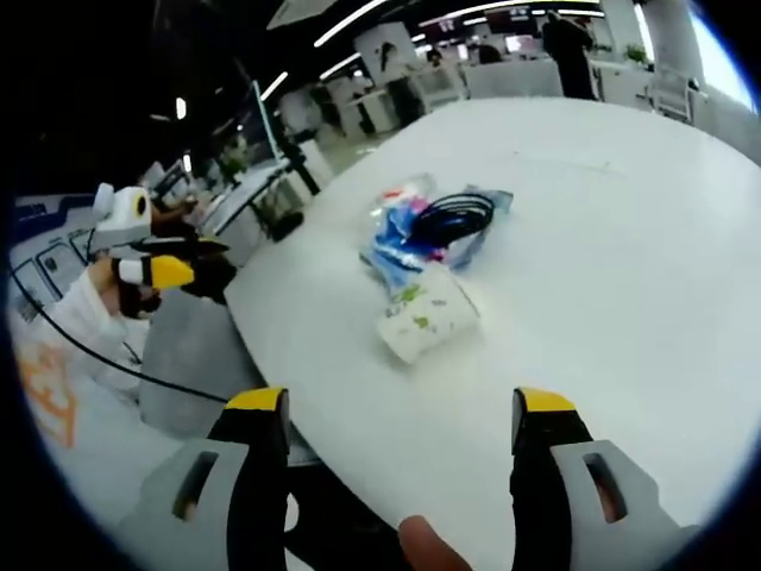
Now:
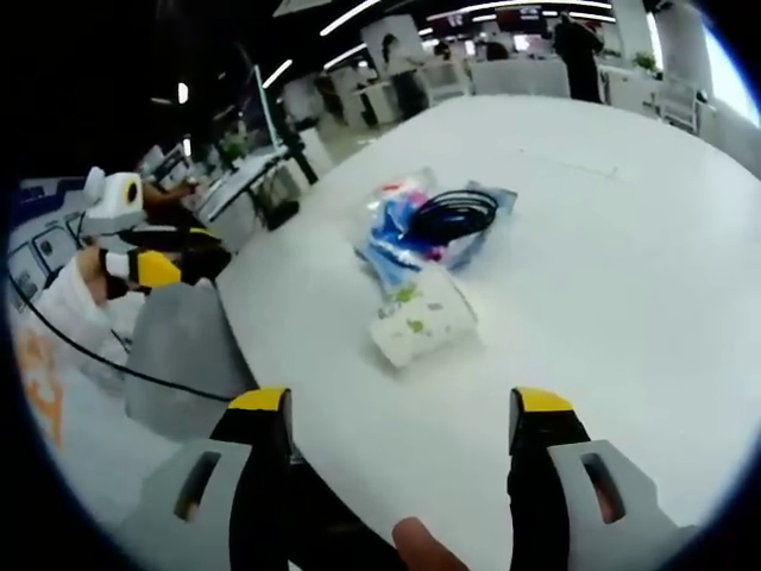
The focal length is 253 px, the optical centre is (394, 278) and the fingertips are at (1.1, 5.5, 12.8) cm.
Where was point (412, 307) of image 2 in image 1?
[417, 305]
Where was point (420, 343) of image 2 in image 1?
[426, 338]
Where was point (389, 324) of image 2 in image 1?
[396, 321]
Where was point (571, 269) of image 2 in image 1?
[567, 263]
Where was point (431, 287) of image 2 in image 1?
[434, 285]
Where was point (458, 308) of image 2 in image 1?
[461, 305]
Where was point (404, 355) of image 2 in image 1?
[412, 350]
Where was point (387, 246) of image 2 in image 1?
[391, 251]
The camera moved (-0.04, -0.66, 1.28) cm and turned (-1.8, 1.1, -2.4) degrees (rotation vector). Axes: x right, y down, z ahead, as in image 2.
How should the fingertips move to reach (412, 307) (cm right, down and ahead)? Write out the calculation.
Same point in image 1: (417, 305)
Lens distortion: small
Corrected for the turn = (417, 305) rotated by (1.8, -1.1, 2.4) degrees = (411, 298)
Shift in y = 298 - 307 = -9 px, too small to triangulate
Estimated depth ≈ 20.2 cm
Right of the camera = (x - centre x) * depth / focal length = (412 - 394) * 20.2 / 253 = 1.4 cm
Down from the camera = (y - centre y) * depth / focal length = (307 - 278) * 20.2 / 253 = 2.3 cm
Offset = (right, down, depth) - fingertips = (1.4, 2.3, 20.2) - (1.1, 5.5, 12.8) = (0.3, -3.2, 7.4) cm
Is that point where the fingertips would close? no
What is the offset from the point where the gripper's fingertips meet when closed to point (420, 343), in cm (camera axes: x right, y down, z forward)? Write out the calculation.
Same point in image 1: (426, 338)
Lens distortion: small
Corrected for the turn = (426, 338) rotated by (1.8, -1.1, 2.4) degrees = (419, 331)
Shift in y = 331 - 343 = -12 px
Pixels from centre = 331 - 278 = 53 px
Depth = (focal length * move down - pixels from centre * move ahead) / shift = (253 * (-0.66) - 53 * 1.28) / (-12) = (-166.98 - 67.84) / (-12) = -234.82 / (-12) = 19.6 cm
Right of the camera ≈ 2.0 cm
Down from the camera ≈ 5.2 cm
Offset = (right, down, depth) - fingertips = (2.0, 5.2, 19.6) - (1.1, 5.5, 12.8) = (0.9, -0.3, 6.8) cm
Is that point where the fingertips would close? no
